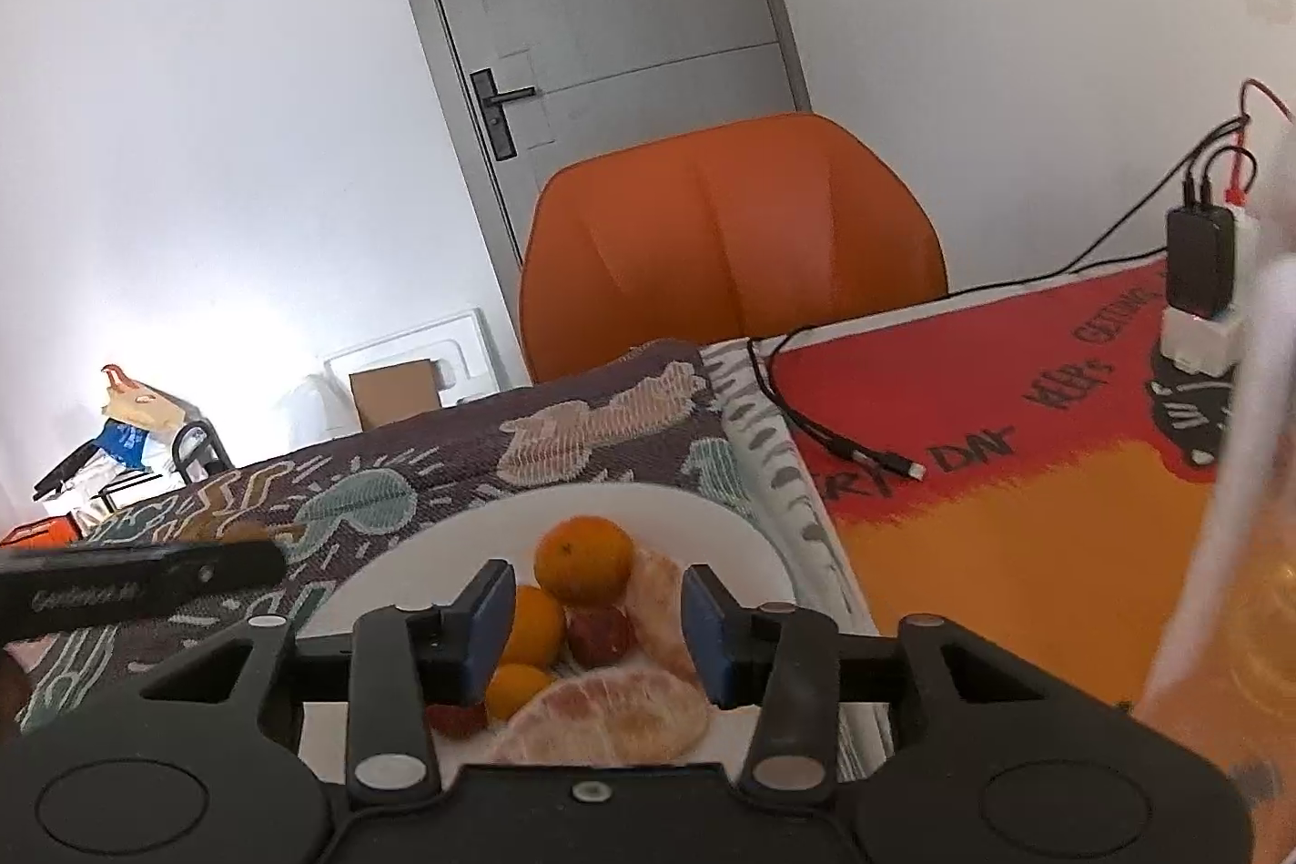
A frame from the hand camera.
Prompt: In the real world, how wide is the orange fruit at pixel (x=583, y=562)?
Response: roughly 40 mm

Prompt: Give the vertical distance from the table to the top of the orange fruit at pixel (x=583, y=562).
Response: roughly 45 mm

